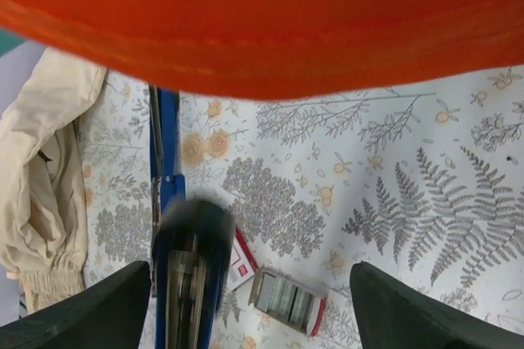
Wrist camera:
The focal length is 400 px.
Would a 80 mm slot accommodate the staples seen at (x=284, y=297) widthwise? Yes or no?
Yes.

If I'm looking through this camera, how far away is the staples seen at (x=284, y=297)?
Maybe 37.3 cm.

